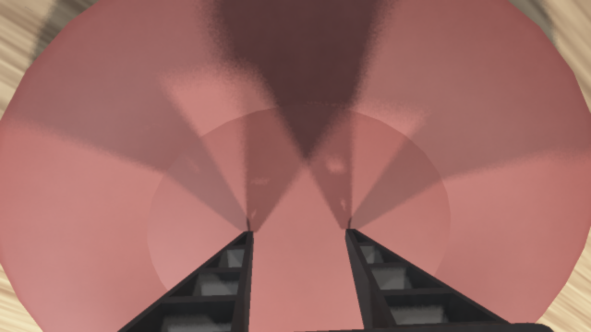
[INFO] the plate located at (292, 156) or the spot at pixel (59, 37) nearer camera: spot at pixel (59, 37)
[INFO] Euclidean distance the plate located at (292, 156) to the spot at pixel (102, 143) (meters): 0.072
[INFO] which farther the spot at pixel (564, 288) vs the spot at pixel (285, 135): spot at pixel (564, 288)
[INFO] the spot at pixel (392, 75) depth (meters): 0.124
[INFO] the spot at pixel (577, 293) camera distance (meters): 0.198
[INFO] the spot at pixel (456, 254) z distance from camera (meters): 0.171
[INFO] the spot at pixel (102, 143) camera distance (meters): 0.128
